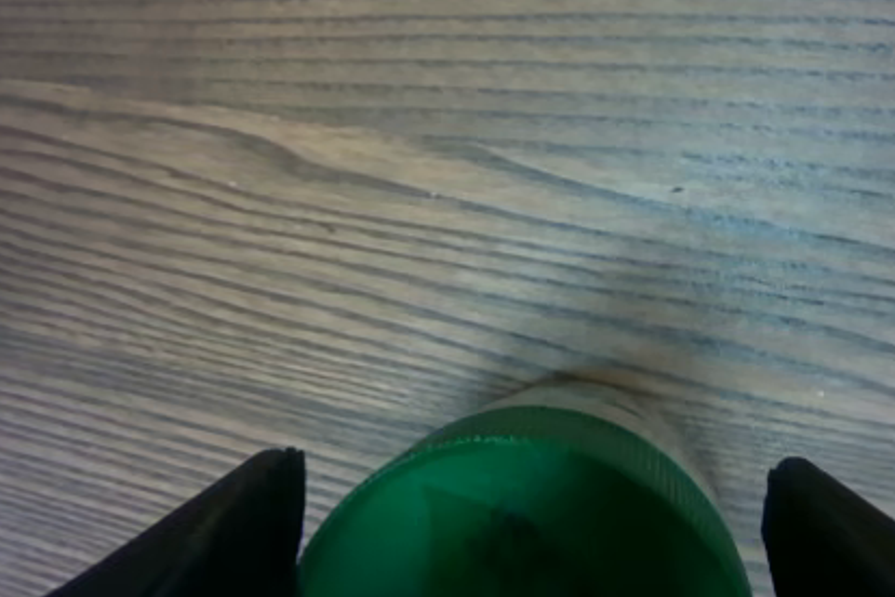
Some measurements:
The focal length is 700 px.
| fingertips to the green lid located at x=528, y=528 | 1.3 centimeters. |
